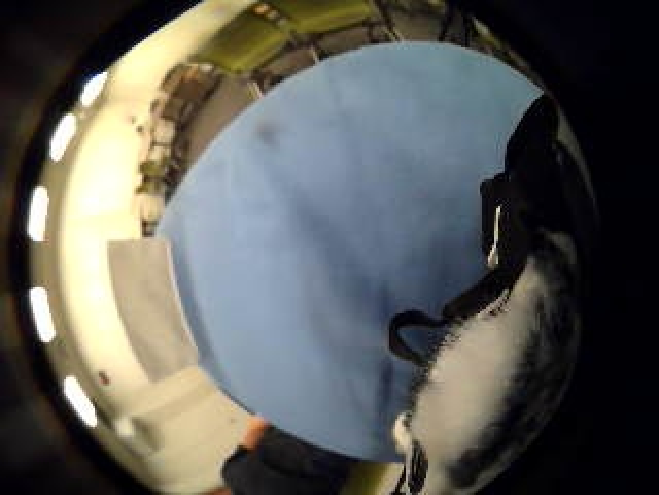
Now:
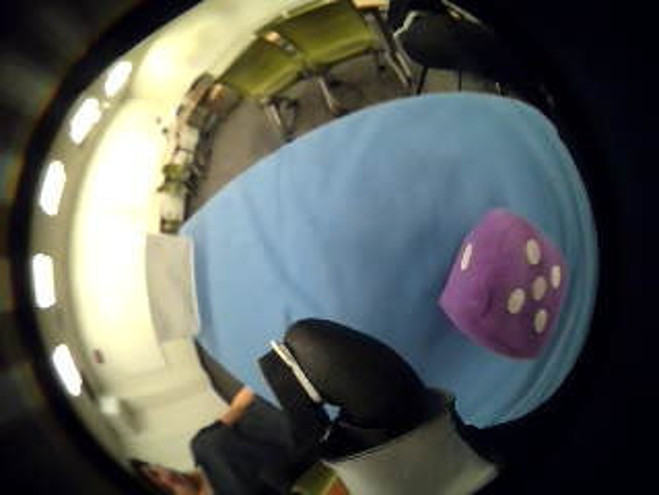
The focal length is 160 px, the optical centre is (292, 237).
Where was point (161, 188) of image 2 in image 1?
[140, 189]
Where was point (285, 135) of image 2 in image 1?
hidden
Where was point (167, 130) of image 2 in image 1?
[142, 128]
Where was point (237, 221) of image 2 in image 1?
[237, 198]
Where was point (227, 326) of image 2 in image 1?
[240, 367]
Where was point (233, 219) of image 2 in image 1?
[228, 196]
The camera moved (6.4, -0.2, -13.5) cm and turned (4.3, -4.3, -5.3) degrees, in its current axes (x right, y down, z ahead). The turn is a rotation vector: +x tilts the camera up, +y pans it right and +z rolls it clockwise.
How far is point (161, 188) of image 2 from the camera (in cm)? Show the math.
In image 1: (140, 189)
Lens distortion: too large to triangulate
Depth ~ 240.2 cm
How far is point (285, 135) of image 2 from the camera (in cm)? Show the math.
In image 1: hidden, so can't triangulate
Depth ~ 125.5 cm
